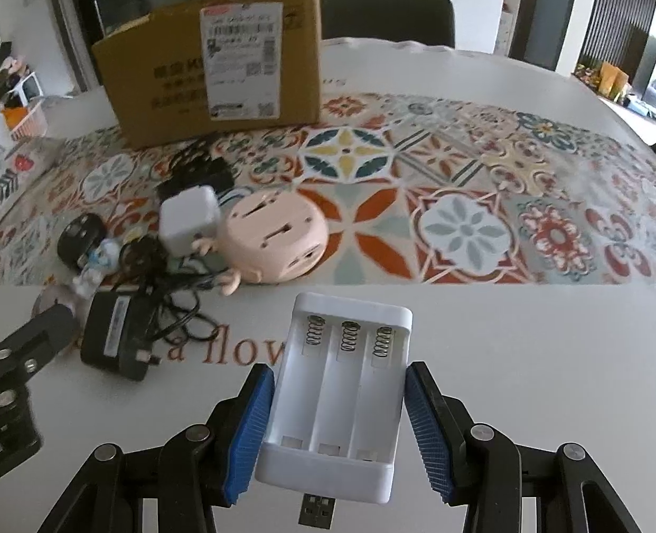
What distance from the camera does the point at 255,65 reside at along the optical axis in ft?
0.850

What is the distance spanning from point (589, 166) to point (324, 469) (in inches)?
17.27

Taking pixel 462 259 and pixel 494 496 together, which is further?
pixel 462 259

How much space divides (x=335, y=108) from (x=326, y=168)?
122 millimetres

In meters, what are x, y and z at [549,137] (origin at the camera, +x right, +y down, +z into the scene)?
(0.286, -0.175, 0.331)

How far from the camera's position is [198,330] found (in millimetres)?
194

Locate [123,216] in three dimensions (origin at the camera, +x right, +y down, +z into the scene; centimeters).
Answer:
(-19.4, -5.0, 26.3)

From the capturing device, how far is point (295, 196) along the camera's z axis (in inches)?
8.39

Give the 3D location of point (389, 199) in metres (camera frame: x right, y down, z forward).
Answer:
(0.049, -0.054, 0.255)

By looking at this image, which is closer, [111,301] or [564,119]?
[111,301]

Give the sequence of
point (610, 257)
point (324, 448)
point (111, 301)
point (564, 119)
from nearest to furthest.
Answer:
point (324, 448), point (111, 301), point (610, 257), point (564, 119)

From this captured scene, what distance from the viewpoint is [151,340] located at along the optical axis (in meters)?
0.179

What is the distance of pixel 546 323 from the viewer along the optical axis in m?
0.186

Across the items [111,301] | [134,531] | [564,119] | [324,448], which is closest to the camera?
[134,531]

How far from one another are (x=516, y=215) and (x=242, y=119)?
0.283m

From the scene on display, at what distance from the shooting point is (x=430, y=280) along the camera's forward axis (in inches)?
8.26

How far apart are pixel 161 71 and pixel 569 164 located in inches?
18.11

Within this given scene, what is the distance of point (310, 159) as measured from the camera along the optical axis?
290 mm

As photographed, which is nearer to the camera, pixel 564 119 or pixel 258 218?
pixel 258 218

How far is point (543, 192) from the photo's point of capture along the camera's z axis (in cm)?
26.4

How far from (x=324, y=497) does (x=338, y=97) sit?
0.402m

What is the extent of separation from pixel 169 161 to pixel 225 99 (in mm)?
89

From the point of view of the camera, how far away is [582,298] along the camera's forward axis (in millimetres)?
195
